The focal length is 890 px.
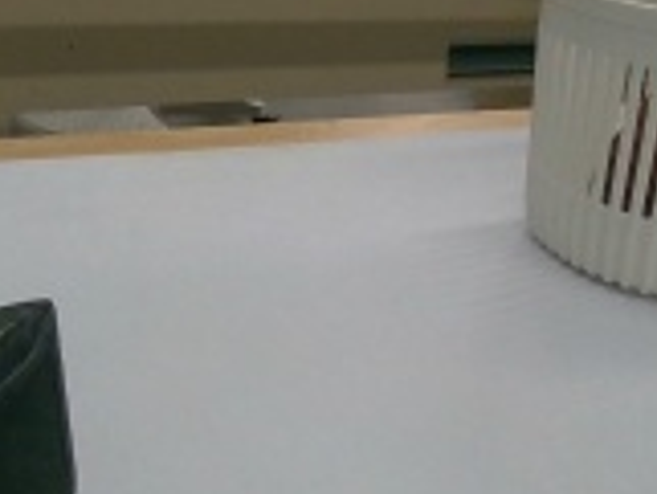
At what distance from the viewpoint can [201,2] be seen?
142.6 centimetres

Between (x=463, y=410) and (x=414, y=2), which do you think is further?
(x=414, y=2)

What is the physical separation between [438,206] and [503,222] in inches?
1.23

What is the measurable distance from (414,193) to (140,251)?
12.7 centimetres

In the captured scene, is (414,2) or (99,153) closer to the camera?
(99,153)

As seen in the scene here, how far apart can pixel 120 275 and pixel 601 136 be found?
0.574 feet

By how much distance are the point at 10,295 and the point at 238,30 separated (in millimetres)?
1220

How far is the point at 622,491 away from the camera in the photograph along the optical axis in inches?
8.64

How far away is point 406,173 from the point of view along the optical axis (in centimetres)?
41.9

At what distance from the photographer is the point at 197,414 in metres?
0.25

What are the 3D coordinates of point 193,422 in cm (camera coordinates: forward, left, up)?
(24.4, 3.6, -4.8)

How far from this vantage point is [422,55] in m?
1.59

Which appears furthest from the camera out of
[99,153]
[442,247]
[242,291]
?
[99,153]

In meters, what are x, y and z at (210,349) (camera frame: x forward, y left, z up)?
(0.278, 0.036, -0.032)

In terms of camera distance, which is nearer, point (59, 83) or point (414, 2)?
point (59, 83)

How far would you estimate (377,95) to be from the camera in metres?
1.59

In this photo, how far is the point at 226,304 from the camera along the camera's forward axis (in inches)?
11.93

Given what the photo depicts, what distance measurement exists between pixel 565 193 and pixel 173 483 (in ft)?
0.58

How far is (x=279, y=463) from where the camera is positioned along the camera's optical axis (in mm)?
229

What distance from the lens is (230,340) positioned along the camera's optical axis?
0.923 feet

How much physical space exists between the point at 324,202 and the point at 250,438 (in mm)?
165

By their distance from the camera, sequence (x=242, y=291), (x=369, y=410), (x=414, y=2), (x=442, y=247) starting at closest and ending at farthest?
1. (x=369, y=410)
2. (x=242, y=291)
3. (x=442, y=247)
4. (x=414, y=2)

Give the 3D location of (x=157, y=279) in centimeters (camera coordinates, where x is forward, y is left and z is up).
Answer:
(31.8, 6.0, -1.2)
